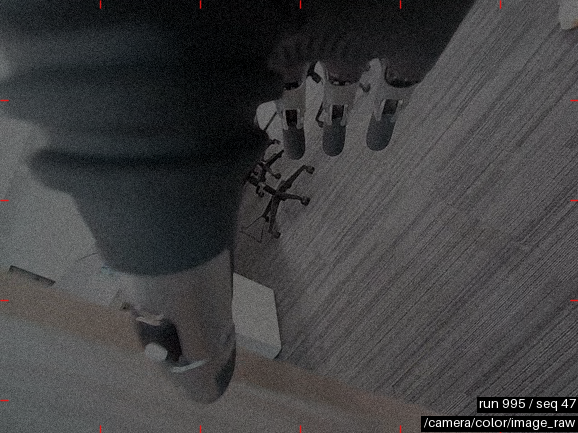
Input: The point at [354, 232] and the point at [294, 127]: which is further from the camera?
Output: The point at [354, 232]
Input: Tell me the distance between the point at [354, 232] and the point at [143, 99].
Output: 1.6 metres
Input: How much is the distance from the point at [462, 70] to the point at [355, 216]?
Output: 0.9 metres
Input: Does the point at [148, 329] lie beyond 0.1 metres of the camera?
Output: No
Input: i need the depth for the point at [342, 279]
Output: 1.5 metres
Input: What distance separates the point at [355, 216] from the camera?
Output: 1.6 metres
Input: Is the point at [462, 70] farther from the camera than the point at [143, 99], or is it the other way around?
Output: The point at [462, 70]
